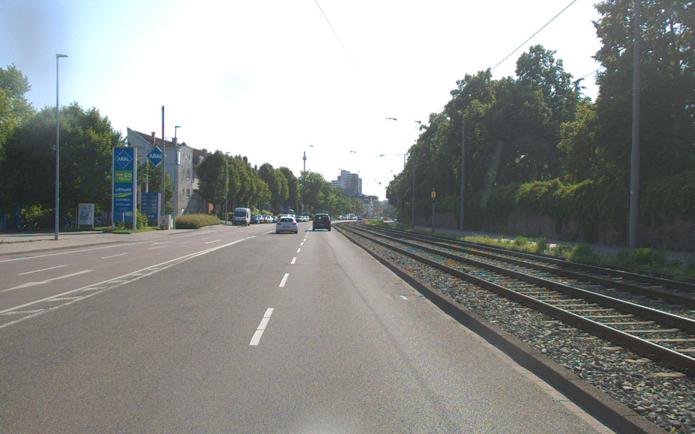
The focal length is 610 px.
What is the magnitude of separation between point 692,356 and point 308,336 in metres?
4.59

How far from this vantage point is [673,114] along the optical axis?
91.6 feet

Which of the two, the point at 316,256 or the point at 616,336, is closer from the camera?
the point at 616,336

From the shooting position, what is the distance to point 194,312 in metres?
9.63

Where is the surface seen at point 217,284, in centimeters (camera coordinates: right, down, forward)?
(-288, 144, 1353)

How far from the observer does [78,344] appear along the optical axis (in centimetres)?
726

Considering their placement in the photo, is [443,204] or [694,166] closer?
[694,166]

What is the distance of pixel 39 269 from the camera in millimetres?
17160

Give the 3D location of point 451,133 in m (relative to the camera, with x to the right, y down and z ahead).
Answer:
(12.05, -9.19, 70.46)

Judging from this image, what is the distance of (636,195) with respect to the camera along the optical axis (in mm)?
26911

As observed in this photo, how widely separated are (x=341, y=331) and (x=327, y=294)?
391 cm

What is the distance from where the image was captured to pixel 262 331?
810 centimetres

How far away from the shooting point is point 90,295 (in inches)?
457

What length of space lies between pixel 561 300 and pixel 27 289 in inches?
418

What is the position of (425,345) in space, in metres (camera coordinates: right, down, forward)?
(0.94, 1.47, 7.39)

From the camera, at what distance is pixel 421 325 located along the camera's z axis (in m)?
8.67

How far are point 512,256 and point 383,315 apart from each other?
16344 mm

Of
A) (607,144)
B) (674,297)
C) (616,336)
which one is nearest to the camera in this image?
(616,336)

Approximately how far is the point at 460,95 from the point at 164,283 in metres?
59.3

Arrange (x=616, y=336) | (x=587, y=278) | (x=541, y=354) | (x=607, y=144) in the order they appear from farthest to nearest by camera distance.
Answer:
1. (x=607, y=144)
2. (x=587, y=278)
3. (x=616, y=336)
4. (x=541, y=354)

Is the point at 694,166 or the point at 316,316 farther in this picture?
the point at 694,166

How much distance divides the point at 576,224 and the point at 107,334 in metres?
30.9

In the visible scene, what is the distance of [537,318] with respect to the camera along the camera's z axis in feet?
30.4
